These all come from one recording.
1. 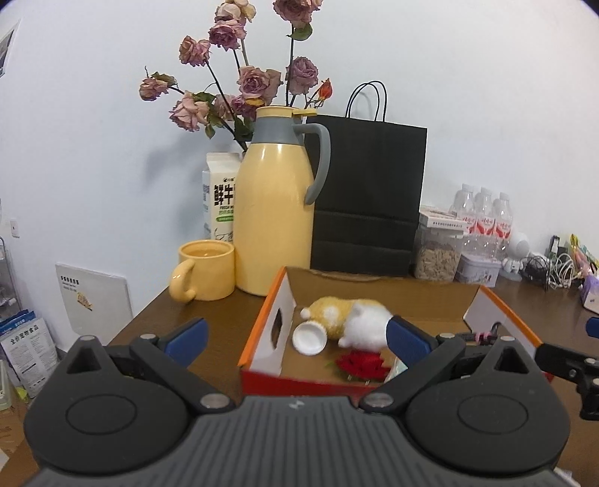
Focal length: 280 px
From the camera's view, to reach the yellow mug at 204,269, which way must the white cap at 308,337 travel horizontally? left
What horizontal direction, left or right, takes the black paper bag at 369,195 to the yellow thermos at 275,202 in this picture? left
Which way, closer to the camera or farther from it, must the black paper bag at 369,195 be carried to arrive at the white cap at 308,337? closer
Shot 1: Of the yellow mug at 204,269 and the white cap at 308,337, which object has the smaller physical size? white cap
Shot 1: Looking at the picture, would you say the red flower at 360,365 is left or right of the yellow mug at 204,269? right
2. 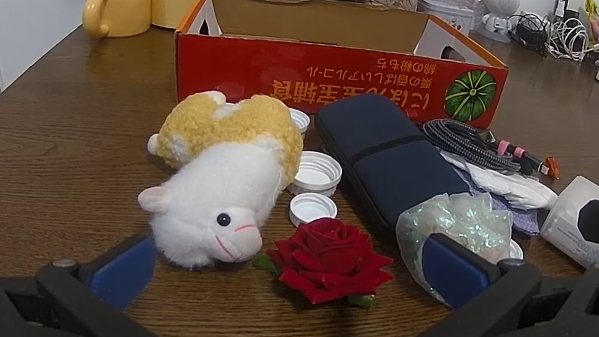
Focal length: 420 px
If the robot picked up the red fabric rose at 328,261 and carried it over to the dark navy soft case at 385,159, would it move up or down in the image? up
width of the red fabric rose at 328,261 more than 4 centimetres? Yes
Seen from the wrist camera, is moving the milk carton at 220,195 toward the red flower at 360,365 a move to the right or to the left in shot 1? right
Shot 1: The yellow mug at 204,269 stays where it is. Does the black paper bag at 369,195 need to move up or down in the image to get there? down
